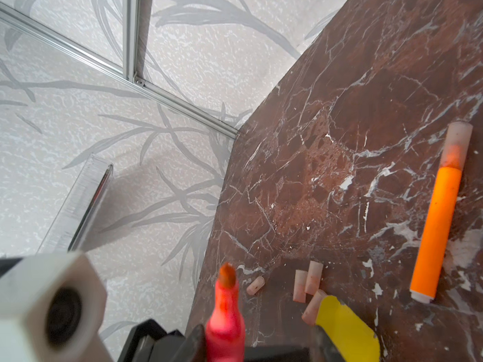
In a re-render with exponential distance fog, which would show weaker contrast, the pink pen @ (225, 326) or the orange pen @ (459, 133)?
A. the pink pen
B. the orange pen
B.
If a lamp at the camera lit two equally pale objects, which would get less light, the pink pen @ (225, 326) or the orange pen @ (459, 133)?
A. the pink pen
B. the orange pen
B.
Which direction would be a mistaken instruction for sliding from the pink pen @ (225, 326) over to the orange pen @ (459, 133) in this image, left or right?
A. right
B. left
B.
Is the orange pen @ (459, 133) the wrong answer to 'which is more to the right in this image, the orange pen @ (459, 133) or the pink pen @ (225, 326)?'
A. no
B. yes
A.
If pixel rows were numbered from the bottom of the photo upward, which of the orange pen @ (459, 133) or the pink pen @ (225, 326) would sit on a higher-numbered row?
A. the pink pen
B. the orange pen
B.
